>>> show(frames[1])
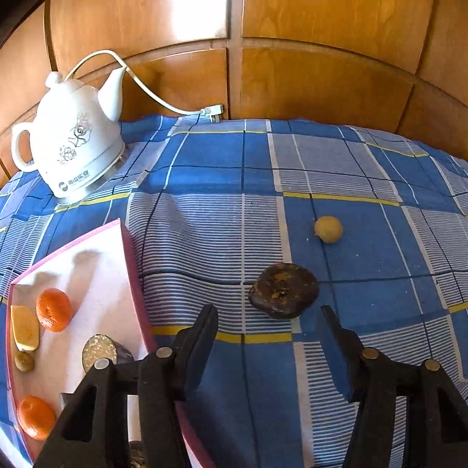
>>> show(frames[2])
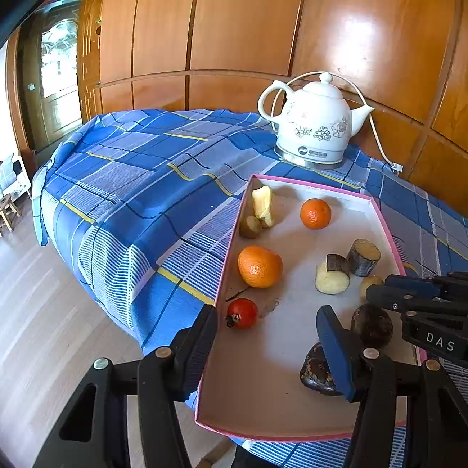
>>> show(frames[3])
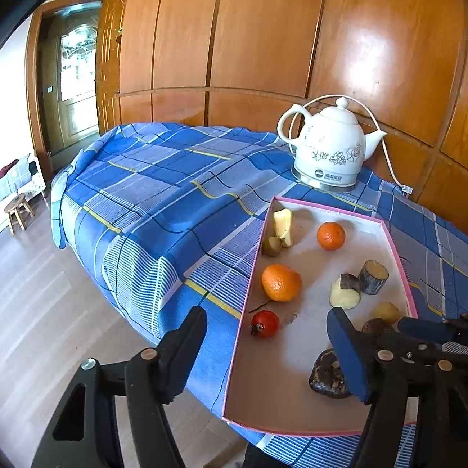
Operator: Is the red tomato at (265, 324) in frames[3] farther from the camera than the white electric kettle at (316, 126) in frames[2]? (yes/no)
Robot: No
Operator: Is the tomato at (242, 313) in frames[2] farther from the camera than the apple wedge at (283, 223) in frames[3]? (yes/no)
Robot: No
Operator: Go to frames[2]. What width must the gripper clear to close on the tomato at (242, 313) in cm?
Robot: 3 cm
